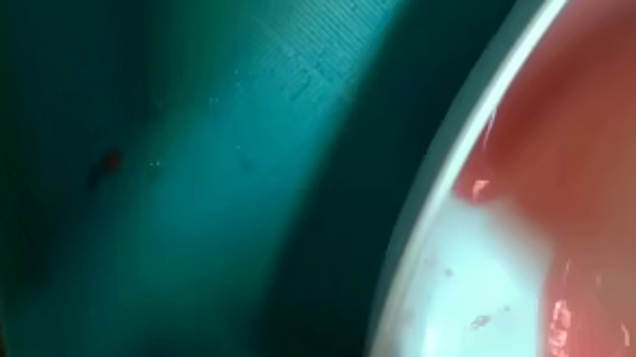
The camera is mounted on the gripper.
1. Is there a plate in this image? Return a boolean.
true
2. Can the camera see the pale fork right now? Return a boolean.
false
